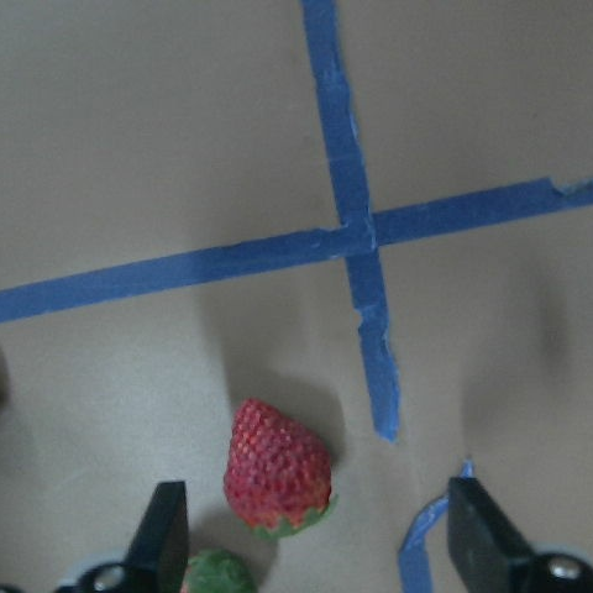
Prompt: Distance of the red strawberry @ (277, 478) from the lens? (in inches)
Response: 6.0 in

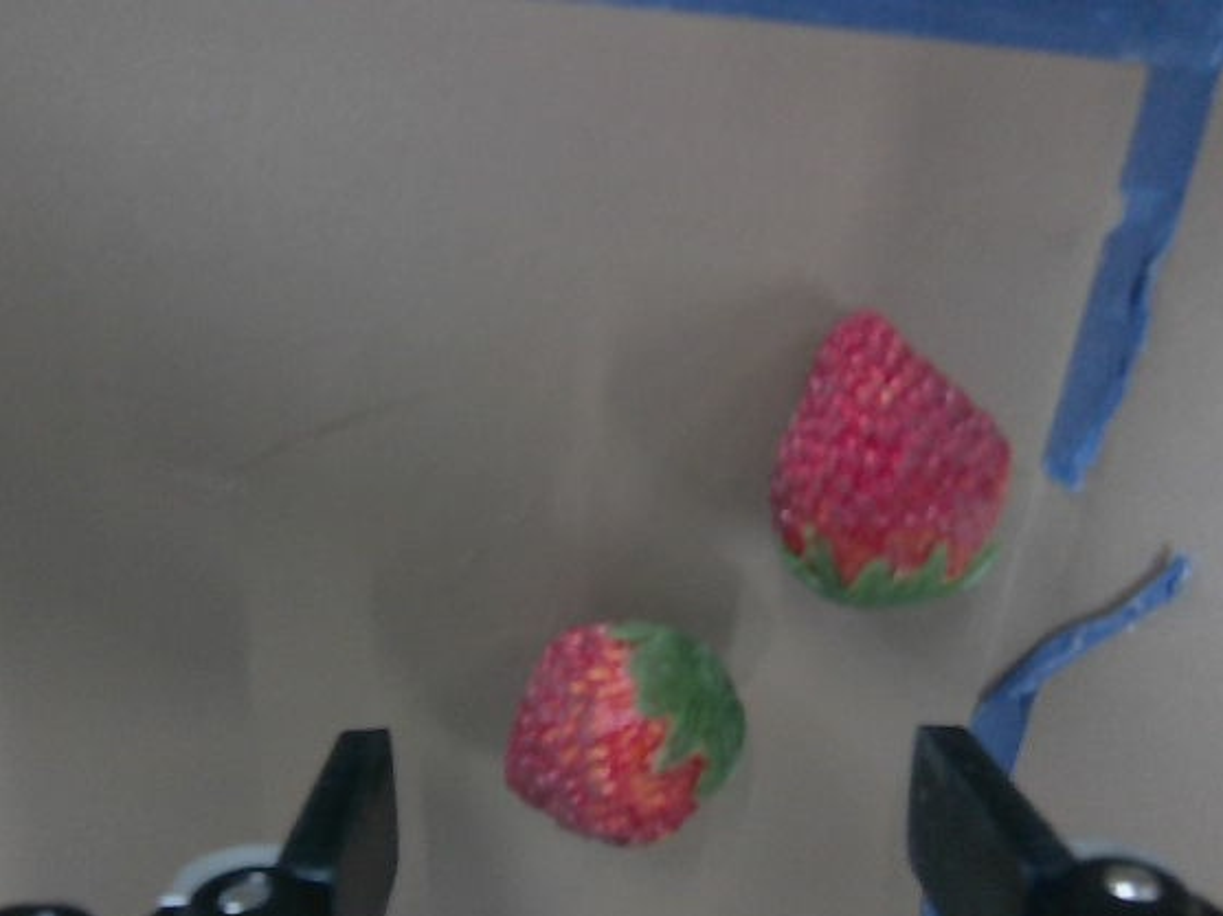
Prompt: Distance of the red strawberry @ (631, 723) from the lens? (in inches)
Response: 5.4 in

